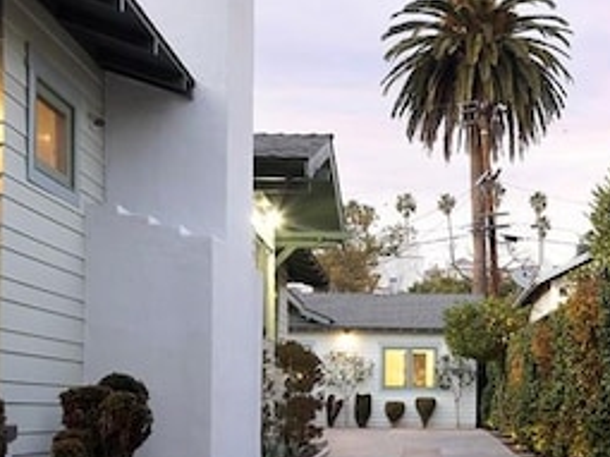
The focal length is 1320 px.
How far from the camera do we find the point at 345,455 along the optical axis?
72.9 feet

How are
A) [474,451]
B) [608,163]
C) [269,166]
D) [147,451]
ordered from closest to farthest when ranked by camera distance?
1. [147,451]
2. [269,166]
3. [608,163]
4. [474,451]

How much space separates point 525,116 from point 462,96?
1808 mm

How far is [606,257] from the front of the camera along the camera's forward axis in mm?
13474

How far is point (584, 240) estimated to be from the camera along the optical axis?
21.8 metres

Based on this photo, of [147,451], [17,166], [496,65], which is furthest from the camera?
[496,65]

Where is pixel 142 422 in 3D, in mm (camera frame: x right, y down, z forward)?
(-1136, 1361, 9421)

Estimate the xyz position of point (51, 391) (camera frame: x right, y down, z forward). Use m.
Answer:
(-1.75, 1.13, 9.37)

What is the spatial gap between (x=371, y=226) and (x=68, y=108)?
68375mm

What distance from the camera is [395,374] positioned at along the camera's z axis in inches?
1491

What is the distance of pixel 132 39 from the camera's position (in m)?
9.66

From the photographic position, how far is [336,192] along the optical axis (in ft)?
61.4

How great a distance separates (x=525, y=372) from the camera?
74.8 feet

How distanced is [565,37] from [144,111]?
24.7m

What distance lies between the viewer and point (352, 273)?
69.0 m

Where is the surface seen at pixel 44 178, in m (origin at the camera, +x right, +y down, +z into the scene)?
(-1.78, -0.35, 9.19)

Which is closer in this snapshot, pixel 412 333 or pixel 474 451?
pixel 474 451

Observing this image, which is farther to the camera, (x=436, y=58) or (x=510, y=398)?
(x=436, y=58)

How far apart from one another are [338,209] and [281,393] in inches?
114

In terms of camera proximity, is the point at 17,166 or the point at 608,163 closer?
the point at 17,166

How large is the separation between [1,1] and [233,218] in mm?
4089

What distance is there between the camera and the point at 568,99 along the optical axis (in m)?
35.1

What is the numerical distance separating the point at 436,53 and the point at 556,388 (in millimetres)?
18182
